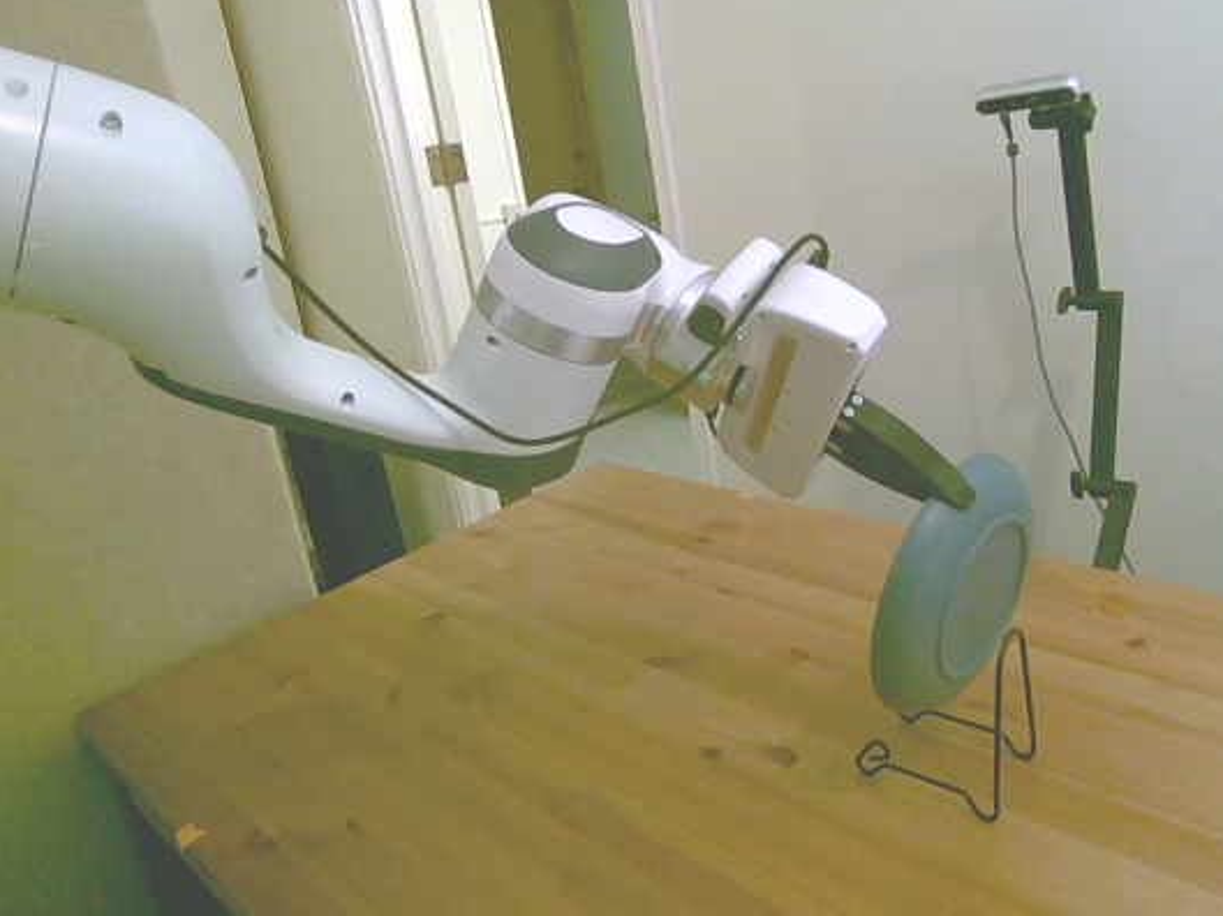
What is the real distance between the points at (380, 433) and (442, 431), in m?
0.035
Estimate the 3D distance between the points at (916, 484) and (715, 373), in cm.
14.8
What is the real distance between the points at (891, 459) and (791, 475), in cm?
9.0
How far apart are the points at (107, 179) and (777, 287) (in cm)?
32.6
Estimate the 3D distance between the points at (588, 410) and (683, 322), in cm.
8.1
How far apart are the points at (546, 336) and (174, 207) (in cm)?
19.1
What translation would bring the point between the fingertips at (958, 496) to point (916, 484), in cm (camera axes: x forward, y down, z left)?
0.1, -0.7, 2.6
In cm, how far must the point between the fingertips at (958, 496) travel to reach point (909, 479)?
3.2
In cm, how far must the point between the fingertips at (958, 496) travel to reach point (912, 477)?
3.3
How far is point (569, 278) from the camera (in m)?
0.502
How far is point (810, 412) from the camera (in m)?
0.578
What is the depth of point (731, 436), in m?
0.650
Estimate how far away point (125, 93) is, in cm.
38.5
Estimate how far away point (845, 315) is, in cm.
51.8
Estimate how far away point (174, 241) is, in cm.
38.7
